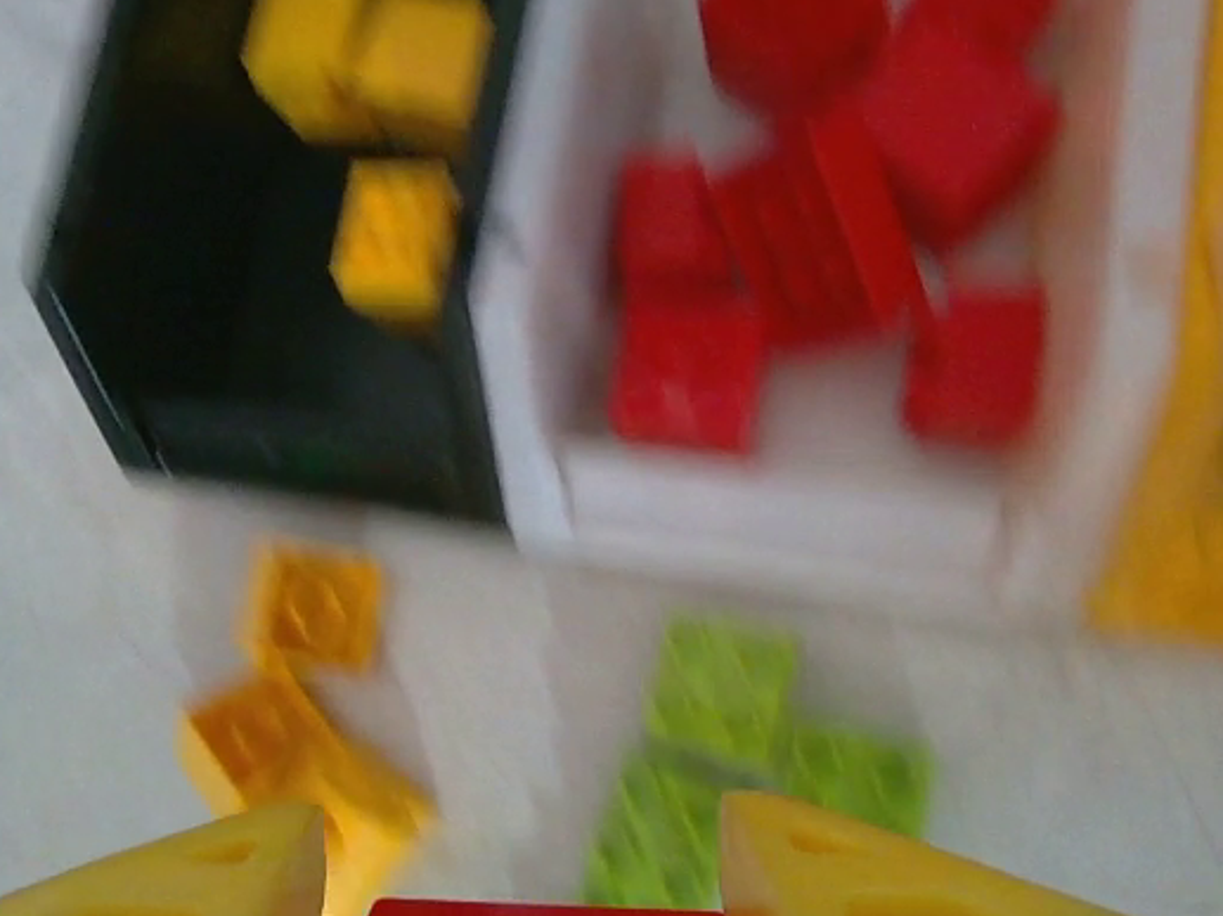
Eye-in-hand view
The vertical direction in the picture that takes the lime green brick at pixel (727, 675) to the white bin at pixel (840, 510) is up.
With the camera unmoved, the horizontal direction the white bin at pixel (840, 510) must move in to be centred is left.
